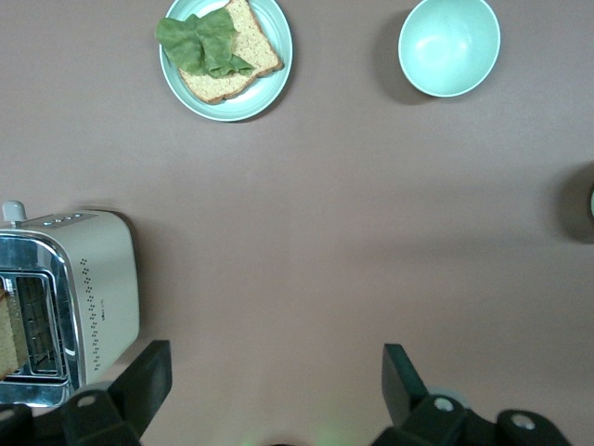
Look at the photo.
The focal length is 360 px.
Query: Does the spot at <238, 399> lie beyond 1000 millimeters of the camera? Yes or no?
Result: No.
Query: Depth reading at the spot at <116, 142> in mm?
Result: Approximately 587 millimeters.
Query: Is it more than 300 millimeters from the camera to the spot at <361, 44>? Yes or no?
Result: Yes.
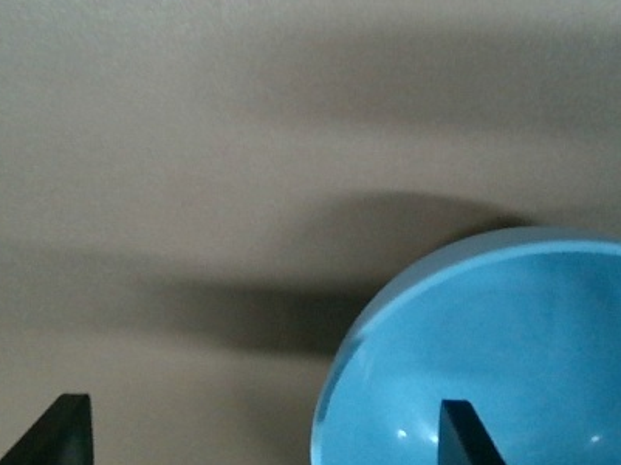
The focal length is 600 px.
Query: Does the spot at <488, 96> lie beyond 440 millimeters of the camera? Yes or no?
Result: No.
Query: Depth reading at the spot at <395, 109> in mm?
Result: Approximately 194 millimeters.
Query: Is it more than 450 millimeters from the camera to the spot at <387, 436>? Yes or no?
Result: No.
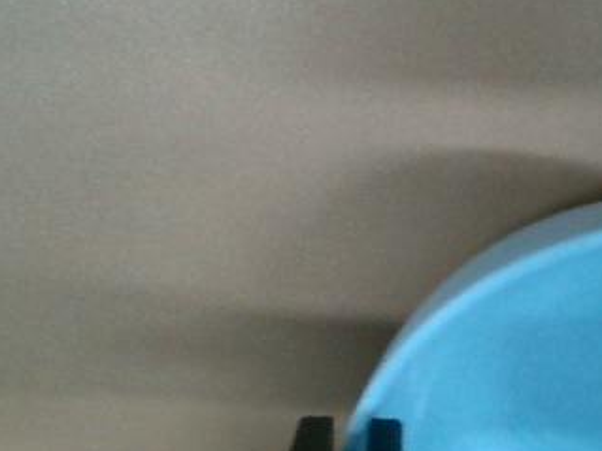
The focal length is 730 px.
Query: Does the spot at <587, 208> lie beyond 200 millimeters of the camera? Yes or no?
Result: No.
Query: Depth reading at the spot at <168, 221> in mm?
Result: Approximately 188 millimeters.
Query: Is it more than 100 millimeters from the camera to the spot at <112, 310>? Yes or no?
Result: Yes.
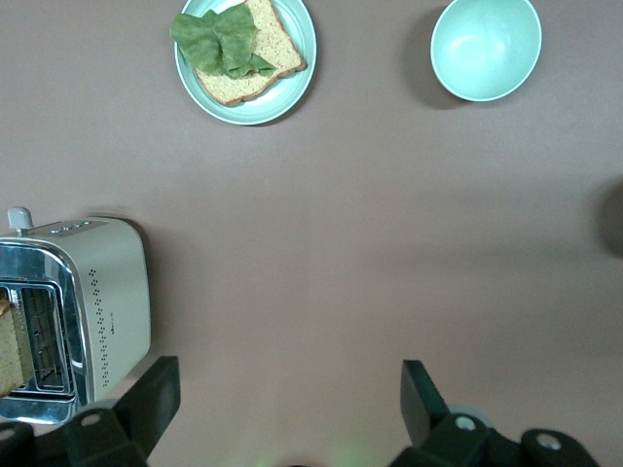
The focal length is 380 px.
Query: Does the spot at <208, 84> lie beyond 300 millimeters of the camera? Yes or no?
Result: Yes.
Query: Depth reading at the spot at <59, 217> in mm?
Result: Approximately 613 millimeters.
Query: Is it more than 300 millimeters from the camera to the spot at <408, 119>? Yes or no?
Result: Yes.
